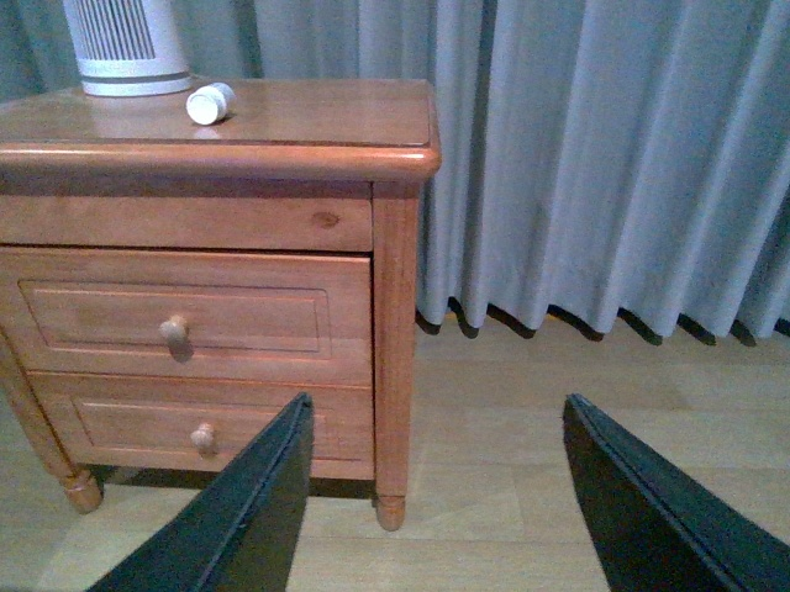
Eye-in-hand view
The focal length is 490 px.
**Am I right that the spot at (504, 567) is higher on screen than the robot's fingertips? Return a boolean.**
false

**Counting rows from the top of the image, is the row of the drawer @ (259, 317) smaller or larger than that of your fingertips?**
smaller

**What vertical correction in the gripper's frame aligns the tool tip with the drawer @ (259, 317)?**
down: 7.1 inches

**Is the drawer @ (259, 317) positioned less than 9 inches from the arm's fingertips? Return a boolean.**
false

